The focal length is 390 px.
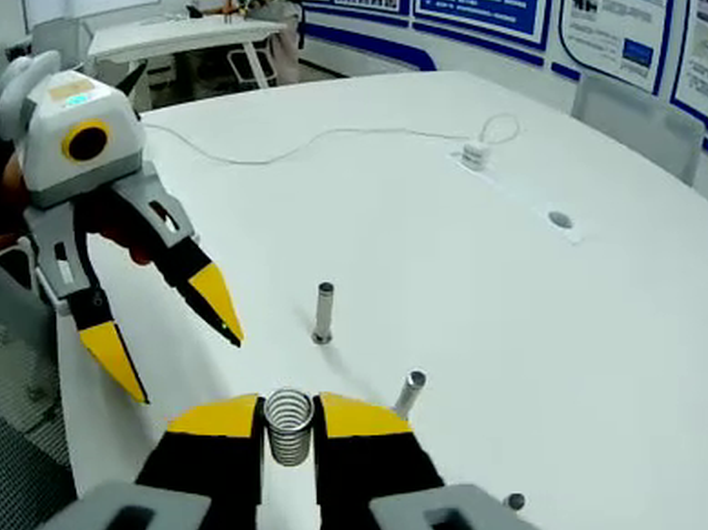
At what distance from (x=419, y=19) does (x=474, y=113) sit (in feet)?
7.66

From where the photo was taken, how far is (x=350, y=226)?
0.43m

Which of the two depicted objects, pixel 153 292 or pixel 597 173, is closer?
pixel 153 292

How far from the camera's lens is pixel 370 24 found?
2.97 m

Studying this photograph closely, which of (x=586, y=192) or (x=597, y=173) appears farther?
(x=597, y=173)

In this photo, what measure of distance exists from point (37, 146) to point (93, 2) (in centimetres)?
463.8

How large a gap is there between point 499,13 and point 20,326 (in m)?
2.69

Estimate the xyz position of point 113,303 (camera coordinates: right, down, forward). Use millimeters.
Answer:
(-219, 42, 305)

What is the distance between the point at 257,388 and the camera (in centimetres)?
26.8

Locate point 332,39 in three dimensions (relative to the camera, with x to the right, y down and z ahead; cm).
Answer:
(-16.0, -233.0, 349.6)

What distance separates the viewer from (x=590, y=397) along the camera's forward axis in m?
0.28

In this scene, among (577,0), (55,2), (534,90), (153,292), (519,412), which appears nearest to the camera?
(519,412)

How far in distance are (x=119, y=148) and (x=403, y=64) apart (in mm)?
3222

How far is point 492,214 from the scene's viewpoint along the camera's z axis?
0.48m

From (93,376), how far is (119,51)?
6.638ft

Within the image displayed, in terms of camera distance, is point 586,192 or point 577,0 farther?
point 577,0

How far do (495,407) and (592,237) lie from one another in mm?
320

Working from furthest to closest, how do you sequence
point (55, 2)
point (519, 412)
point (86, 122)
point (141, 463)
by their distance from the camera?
point (55, 2)
point (519, 412)
point (141, 463)
point (86, 122)

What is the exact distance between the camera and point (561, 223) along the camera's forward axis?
0.48 meters

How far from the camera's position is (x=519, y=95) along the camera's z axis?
1.00 meters

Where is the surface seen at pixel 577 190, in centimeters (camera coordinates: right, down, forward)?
(38.3, -11.0, 56.2)

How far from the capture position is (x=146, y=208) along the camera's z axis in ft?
0.66

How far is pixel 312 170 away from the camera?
52.5 centimetres
